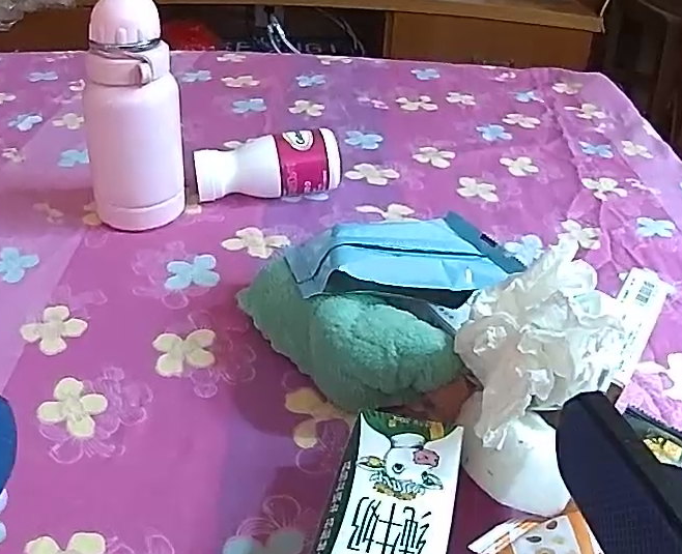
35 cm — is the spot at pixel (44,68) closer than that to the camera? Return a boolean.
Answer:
False
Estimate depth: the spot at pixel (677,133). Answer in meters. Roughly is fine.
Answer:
It's roughly 1.35 m from the lens.
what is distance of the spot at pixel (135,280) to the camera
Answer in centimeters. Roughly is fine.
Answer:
40 cm from the camera.
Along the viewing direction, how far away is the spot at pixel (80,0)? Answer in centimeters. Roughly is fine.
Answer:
It's 128 cm away.
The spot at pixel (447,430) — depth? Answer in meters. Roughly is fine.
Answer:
Estimated at 0.27 m.
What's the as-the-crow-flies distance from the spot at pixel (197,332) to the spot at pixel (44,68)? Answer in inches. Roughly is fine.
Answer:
About 22 in, straight-line.
